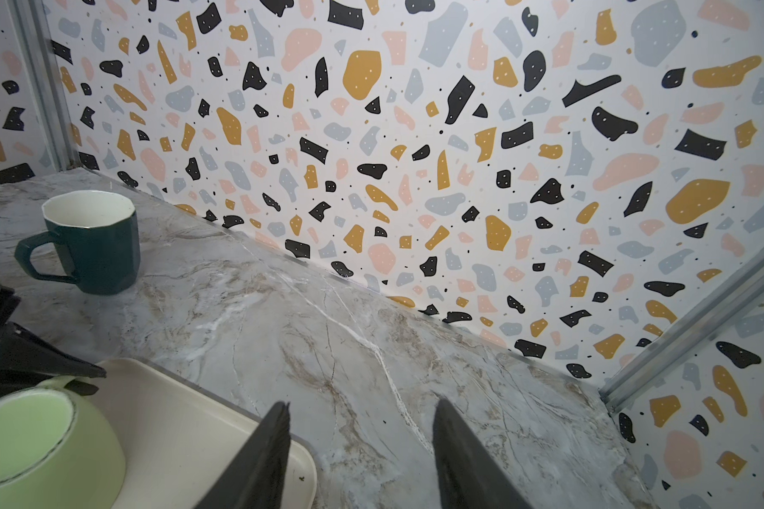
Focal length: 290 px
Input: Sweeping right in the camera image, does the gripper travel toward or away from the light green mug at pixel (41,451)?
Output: away from
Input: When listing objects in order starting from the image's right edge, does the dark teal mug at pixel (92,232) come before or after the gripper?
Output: after
